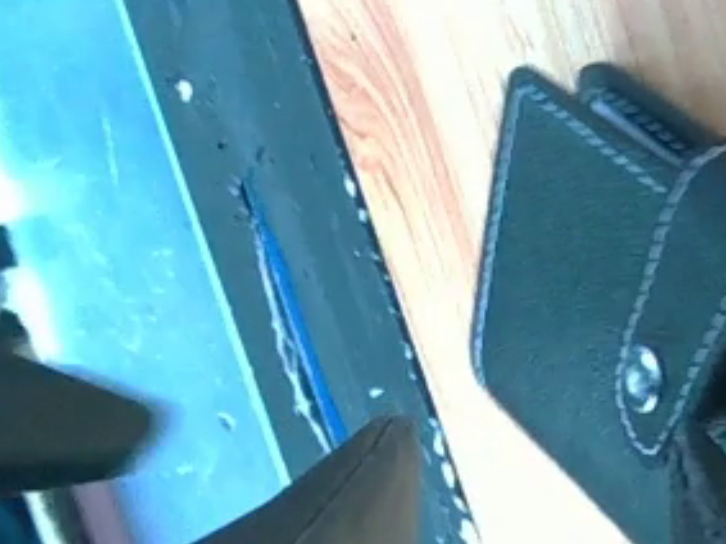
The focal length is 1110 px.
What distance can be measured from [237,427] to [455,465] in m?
0.17

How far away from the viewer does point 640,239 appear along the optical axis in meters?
0.16

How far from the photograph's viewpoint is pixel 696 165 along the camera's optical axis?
0.15 meters

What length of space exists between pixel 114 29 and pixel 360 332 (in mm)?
176

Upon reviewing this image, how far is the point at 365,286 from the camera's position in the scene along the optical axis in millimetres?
301

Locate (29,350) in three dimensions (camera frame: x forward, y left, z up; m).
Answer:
(0.818, 0.224, -0.055)

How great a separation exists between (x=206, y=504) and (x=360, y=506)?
0.41m

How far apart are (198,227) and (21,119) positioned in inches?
10.19

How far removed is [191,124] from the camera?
0.38 meters

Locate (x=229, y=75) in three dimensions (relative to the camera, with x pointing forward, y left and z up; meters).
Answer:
(0.341, 0.037, 0.058)

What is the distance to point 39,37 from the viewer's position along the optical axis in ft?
1.74

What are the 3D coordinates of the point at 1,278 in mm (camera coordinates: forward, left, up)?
(779, 230, -5)

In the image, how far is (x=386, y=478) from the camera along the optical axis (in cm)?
12.5

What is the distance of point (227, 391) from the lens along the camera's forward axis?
430mm

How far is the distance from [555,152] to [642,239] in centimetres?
2.4

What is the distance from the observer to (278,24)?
0.997ft

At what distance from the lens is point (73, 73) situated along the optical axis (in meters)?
0.50
